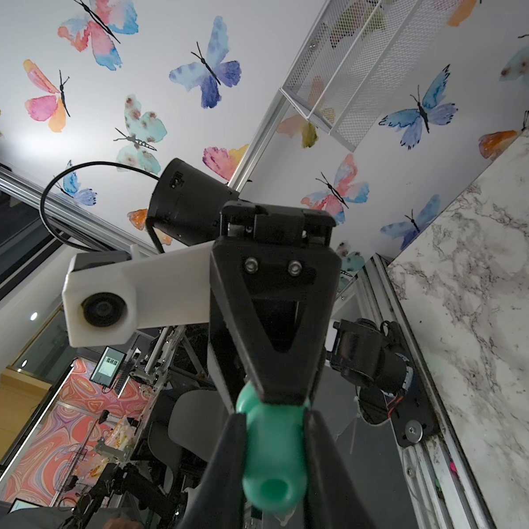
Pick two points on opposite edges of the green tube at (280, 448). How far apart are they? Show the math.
True size ≈ 1.5 cm
Opposite edges: (246, 448), (304, 449)
Apparent size = √((304 - 246)² + (449 - 448)²) = 58 px
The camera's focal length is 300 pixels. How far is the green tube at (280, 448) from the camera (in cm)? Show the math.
Distance from the camera = focal length · true size / apparent size = 300 · 1.5 / 58 = 7.8 cm
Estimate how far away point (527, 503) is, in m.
0.311
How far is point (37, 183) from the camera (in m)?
0.655
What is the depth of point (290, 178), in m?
0.655
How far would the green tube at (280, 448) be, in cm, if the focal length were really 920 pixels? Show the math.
Distance from the camera = focal length · true size / apparent size = 920 · 1.5 / 58 = 23.8 cm
